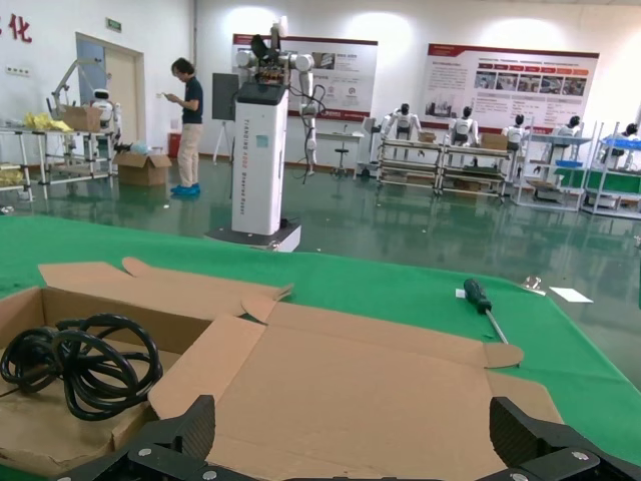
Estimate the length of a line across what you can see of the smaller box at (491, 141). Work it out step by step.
Actual size ≈ 35.9 cm
Edges: (482, 140), (507, 143)
Apparent size = √((507 − 482)² + (143 − 140)²) = 25 px
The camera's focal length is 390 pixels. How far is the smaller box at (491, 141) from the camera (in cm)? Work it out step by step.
Depth = focal length × actual size ÷ apparent size = 390 × 35.9 ÷ 25 = 560.0 cm
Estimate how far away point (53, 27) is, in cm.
489.6
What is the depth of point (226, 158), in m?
6.977
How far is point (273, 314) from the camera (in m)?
0.450
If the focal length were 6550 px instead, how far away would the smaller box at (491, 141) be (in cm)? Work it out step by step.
Depth = focal length × actual size ÷ apparent size = 6550 × 35.9 ÷ 25 = 9405.8 cm
